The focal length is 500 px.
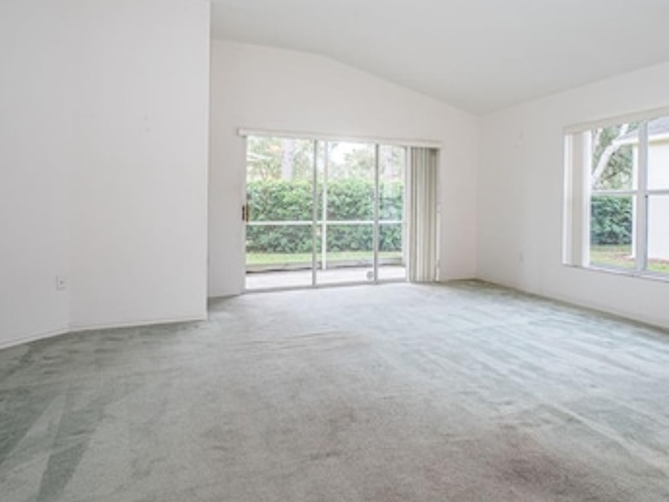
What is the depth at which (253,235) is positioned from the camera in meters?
7.00

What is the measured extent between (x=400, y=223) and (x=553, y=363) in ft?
14.1

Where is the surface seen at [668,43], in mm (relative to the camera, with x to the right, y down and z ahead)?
(2976, -1848, 3975)

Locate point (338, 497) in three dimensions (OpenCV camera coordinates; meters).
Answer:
(0.03, 0.97, 2.02)

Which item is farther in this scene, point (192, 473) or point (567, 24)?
point (567, 24)

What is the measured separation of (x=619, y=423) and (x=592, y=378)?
68cm

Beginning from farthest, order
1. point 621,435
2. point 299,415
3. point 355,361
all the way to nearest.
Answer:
point 355,361
point 299,415
point 621,435

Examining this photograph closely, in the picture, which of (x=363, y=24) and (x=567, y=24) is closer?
(x=567, y=24)

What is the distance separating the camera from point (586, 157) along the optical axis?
5427 mm

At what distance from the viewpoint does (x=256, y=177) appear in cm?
682

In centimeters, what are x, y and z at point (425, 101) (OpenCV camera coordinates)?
(141, -224, 722)

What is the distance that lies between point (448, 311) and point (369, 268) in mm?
2816

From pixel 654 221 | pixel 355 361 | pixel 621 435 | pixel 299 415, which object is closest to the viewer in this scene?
pixel 621 435

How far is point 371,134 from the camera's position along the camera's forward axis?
7.01 meters

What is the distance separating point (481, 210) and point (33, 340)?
575 centimetres

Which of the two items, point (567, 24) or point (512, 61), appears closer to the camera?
point (567, 24)

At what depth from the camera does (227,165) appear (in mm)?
6425

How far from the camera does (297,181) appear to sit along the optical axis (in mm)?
6955

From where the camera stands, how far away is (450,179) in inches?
294

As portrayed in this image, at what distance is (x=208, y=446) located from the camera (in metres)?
2.51

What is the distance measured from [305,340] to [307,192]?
3066 millimetres

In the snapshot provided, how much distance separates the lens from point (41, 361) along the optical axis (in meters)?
3.94

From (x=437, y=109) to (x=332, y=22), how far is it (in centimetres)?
250
